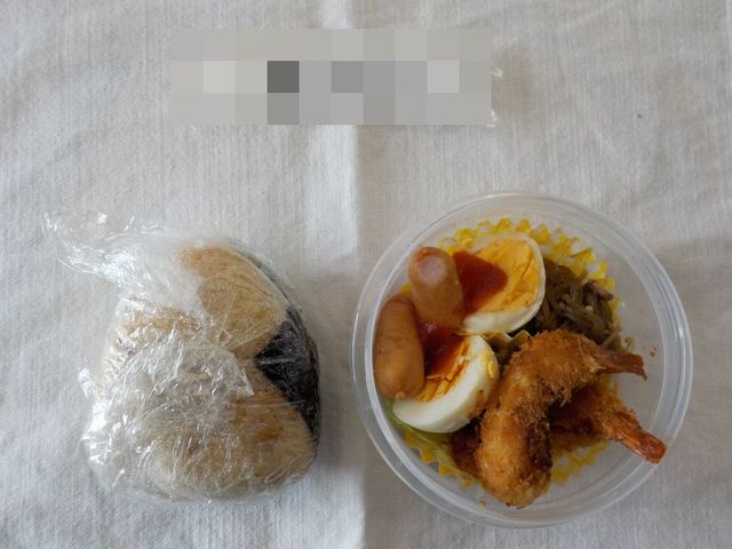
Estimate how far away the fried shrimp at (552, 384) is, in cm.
24.0
